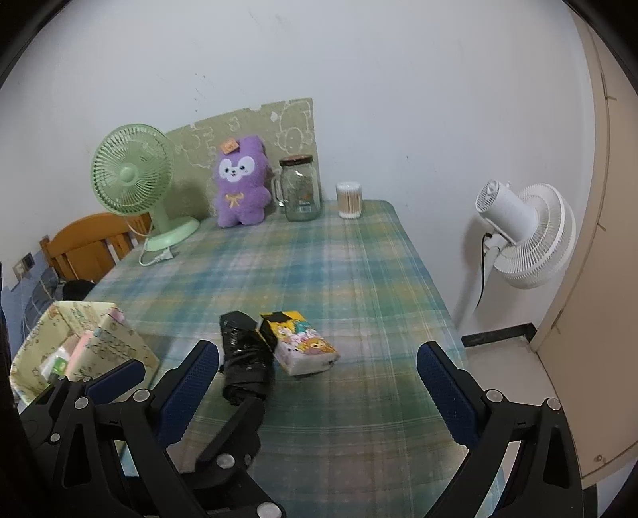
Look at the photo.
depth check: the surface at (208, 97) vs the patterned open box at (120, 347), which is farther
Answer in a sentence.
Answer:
The more distant is the surface at (208, 97).
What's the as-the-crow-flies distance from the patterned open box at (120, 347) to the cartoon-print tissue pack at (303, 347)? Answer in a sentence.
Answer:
The distance is about 19.0 cm.
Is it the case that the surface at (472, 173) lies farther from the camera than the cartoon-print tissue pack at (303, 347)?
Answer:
Yep.
